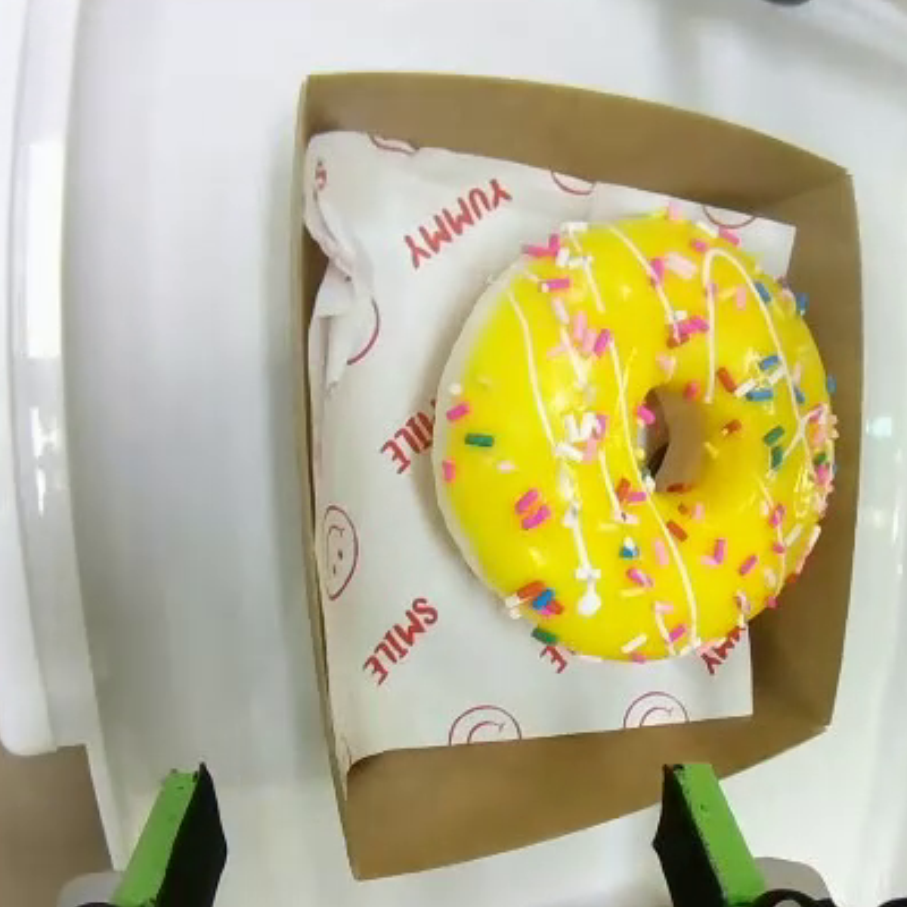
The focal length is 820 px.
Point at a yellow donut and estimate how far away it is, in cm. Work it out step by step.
Pixel: (631, 565)
Edge pixels: (611, 226), (657, 659)
Size in pixels = sqrt((657 - 611)^2 + (659 - 226)^2) = 435 px
Real size ≈ 8.7 cm
Distance = focal length * real size / size in pixels = 820 * 8.7 / 435 = 16.4 cm
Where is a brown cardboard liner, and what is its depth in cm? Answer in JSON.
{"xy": [418, 806], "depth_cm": 16.3}
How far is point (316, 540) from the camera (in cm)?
15.6
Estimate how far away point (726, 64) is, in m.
0.19
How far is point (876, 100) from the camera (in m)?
0.22
